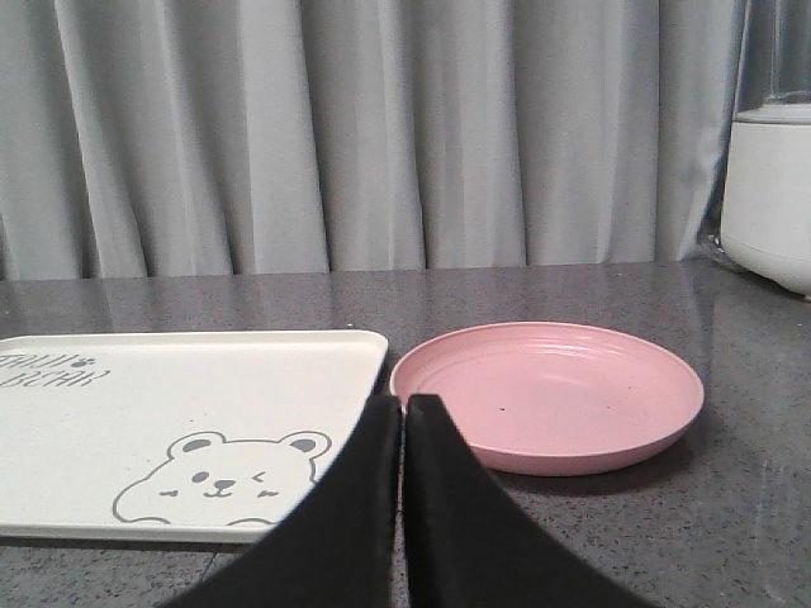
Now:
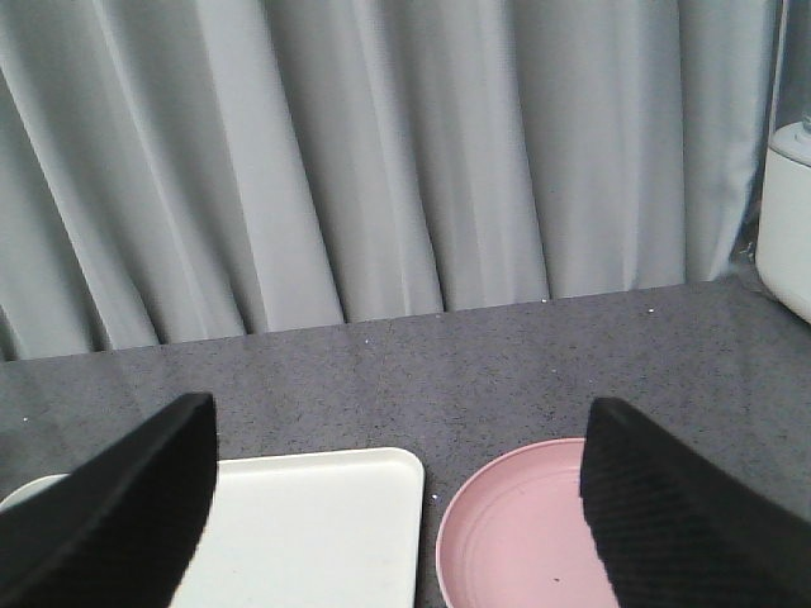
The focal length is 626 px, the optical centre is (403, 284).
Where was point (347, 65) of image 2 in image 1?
[363, 22]
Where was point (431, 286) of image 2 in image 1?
[415, 243]
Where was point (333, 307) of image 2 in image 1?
[321, 257]
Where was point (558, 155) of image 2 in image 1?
[544, 128]
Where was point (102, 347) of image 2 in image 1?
[91, 275]
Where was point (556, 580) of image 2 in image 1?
[502, 409]
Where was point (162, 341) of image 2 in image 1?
[151, 274]
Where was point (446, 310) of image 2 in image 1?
[428, 268]
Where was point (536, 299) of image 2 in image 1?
[514, 264]
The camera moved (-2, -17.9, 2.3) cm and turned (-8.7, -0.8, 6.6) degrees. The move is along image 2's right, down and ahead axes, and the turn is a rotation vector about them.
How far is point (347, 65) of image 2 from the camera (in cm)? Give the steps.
Same point in image 1: (363, 22)
Lens distortion: small
With the camera's turn undone = (363, 22) rotated by (8.7, 0.8, -6.6) degrees = (331, -91)
Disparity in y = -91 - 65 = -156 px
Pixels from centre = -91 - 284 = -375 px
Depth = (focal length * move down - pixels from centre * move ahead) / disparity = (626 * (-17.9) - (-375) * 2.3) / (-156) = (-11205.4 - (-862.5)) / (-156) = -10342.9 / (-156) = 66.3 cm
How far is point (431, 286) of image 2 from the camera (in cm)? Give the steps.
Same point in image 1: (415, 243)
Lens distortion: small
With the camera's turn undone = (415, 243) rotated by (8.7, 0.8, -6.6) degrees = (414, 144)
Disparity in y = 144 - 286 = -142 px
Pixels from centre = 144 - 284 = -140 px
Depth = (focal length * move down - pixels from centre * move ahead) / disparity = (626 * (-17.9) - (-140) * 2.3) / (-142) = (-11205.4 - (-322)) / (-142) = -10883.4 / (-142) = 76.6 cm
